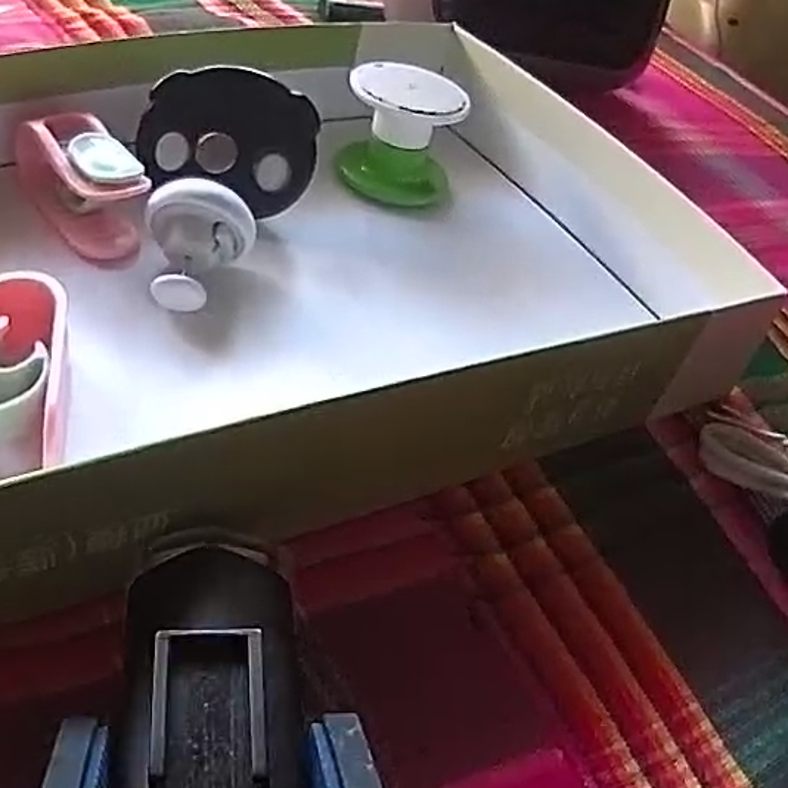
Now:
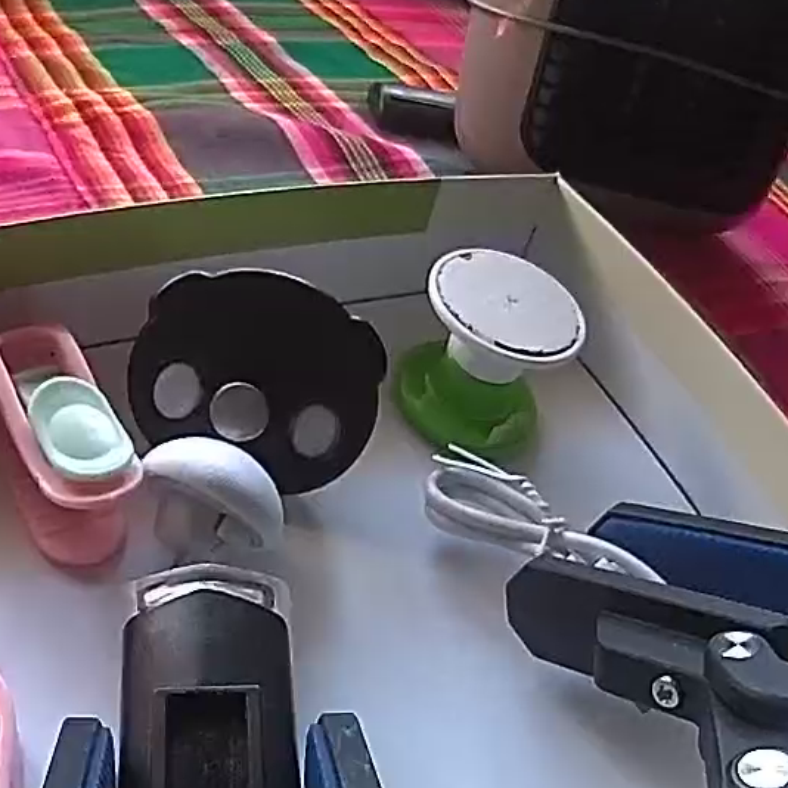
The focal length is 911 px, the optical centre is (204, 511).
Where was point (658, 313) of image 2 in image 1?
[541, 109]
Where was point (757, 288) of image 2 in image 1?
[652, 129]
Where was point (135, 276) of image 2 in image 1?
[137, 86]
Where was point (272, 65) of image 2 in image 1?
out of view
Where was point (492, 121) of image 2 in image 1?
[411, 7]
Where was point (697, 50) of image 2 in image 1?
out of view
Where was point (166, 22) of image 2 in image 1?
out of view
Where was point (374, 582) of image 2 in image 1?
[323, 271]
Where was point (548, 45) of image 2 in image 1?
out of view
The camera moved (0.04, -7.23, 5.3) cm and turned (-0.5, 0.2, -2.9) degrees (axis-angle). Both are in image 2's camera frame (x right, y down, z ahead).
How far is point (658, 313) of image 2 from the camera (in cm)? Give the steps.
Same point in image 1: (541, 109)
Lens distortion: too large to triangulate
Estimated depth ≈ 18.4 cm
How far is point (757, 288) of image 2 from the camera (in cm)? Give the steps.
Same point in image 1: (652, 129)
Lens distortion: too large to triangulate
Estimated depth ≈ 26.0 cm
